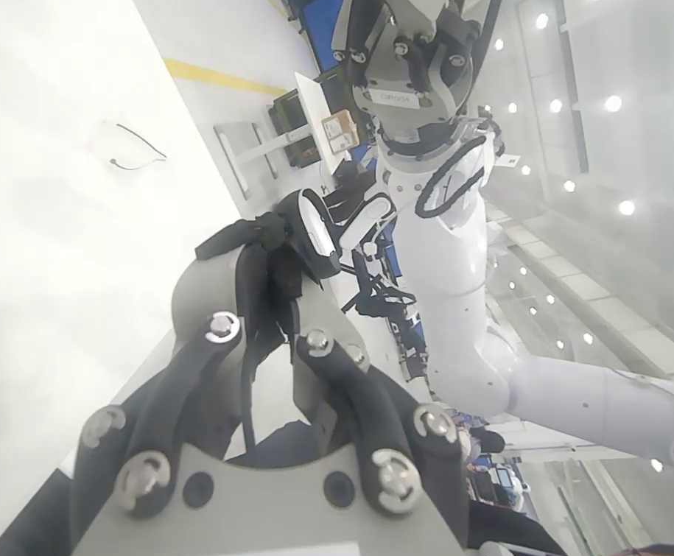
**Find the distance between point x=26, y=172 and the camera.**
8.8 inches

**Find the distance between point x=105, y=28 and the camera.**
13.8 inches

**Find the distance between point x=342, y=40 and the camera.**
7.1 inches

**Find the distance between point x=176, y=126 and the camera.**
17.5 inches

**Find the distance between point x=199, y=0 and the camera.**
85.2 inches

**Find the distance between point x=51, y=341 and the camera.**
8.7 inches

